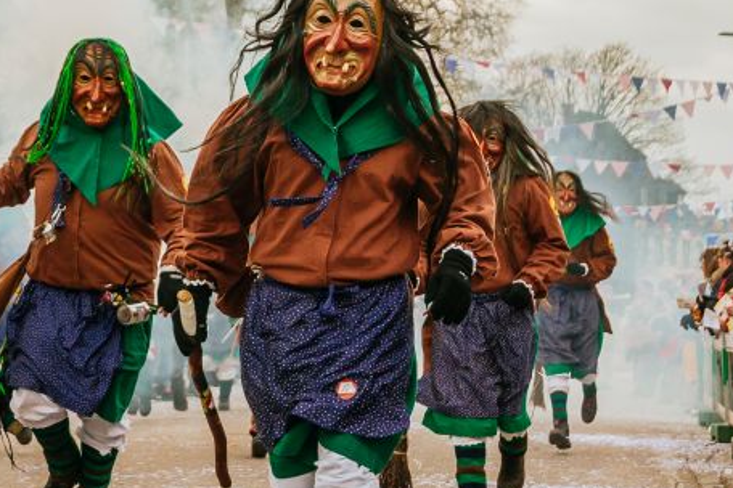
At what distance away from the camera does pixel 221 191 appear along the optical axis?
16.0 feet

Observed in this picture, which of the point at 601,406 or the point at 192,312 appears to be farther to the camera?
the point at 601,406

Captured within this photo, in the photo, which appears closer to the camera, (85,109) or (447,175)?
(447,175)

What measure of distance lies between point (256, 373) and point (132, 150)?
7.32 feet

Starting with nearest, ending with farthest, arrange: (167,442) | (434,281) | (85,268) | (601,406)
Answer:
(434,281) < (85,268) < (167,442) < (601,406)

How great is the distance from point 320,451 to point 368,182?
2.71 ft

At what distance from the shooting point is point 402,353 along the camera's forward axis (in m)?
4.69

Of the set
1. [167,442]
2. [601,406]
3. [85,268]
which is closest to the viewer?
[85,268]

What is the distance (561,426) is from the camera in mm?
11265

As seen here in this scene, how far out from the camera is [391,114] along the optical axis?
481 cm

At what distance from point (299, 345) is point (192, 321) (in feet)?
1.27

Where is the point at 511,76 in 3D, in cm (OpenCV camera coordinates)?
(240, -277, 2573)

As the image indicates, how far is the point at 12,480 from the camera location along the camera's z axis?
860 centimetres

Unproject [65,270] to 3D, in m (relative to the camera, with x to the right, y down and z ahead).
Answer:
(-1.28, 0.11, 6.59)

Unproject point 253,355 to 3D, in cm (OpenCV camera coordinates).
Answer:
(-35, 34, 474)

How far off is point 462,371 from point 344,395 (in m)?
2.96

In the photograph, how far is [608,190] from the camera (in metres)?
62.8

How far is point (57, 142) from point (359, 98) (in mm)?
2337

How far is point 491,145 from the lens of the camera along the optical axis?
796cm

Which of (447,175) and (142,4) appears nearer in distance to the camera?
(447,175)

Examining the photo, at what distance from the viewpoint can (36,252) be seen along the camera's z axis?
664 cm

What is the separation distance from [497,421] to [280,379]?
9.90ft

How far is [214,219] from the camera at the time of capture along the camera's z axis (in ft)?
16.2
